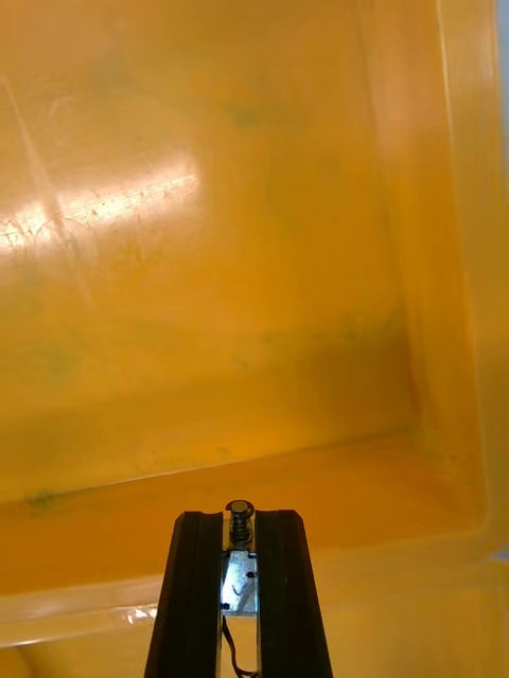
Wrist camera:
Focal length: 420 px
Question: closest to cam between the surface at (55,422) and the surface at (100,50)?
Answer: The surface at (100,50)

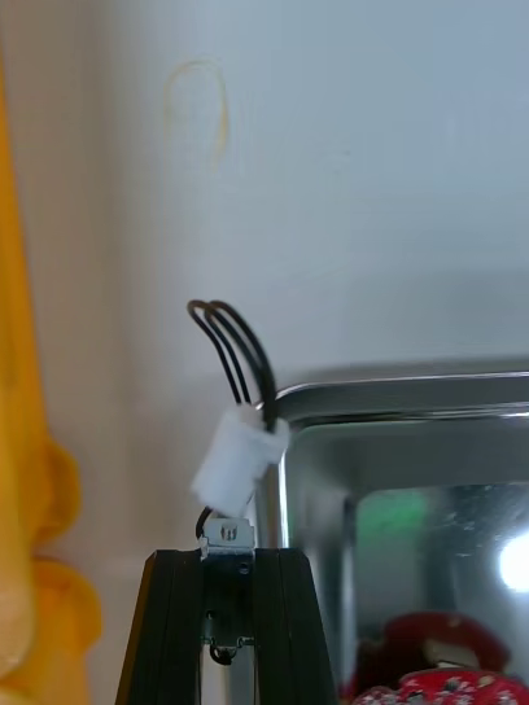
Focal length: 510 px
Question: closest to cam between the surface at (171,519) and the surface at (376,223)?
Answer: The surface at (376,223)

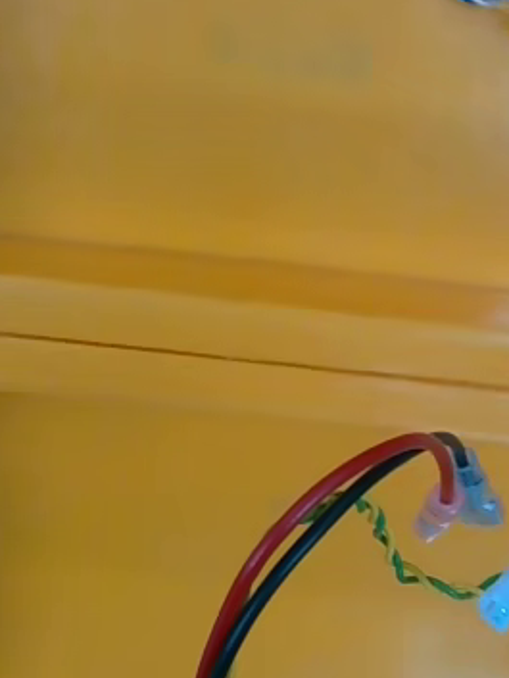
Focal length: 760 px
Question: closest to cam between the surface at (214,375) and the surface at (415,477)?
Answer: The surface at (214,375)

